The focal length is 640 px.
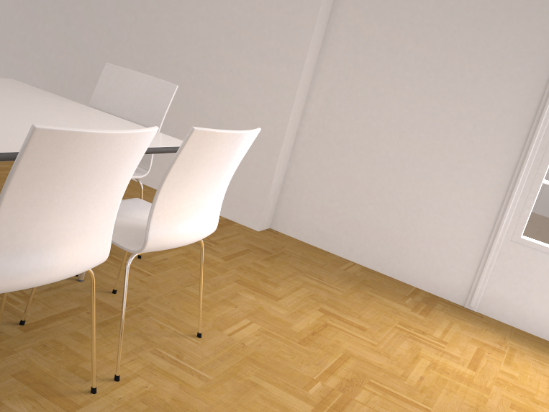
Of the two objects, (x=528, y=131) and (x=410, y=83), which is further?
(x=410, y=83)

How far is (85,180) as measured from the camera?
65.0 inches

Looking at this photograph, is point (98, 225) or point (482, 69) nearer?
point (98, 225)

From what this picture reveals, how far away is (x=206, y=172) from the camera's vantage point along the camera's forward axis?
2216mm

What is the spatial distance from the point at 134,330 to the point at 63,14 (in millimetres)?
3350

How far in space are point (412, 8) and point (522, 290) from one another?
1855 millimetres

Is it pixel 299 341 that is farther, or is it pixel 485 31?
pixel 485 31

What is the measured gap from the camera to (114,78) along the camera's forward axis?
335cm

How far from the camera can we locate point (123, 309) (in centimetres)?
217

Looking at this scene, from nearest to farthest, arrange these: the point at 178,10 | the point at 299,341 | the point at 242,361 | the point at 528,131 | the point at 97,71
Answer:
the point at 242,361
the point at 299,341
the point at 528,131
the point at 178,10
the point at 97,71

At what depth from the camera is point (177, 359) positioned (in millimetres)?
2458

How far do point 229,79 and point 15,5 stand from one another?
2156 mm

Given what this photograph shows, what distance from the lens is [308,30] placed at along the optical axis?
4144 millimetres

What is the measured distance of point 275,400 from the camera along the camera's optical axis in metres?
2.37

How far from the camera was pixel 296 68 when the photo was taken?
421cm

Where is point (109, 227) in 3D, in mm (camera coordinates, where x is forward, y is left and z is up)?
(1907, 501, -64)

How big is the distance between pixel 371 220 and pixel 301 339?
59.9 inches

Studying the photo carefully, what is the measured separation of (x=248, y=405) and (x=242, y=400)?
0.03 meters

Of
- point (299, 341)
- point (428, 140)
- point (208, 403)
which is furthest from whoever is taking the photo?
point (428, 140)

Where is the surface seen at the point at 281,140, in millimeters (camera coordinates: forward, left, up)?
(4305, -47, 443)

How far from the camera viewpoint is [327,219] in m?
4.41

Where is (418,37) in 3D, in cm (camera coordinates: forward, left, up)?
(403, -89, 105)

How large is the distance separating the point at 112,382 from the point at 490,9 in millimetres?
3041
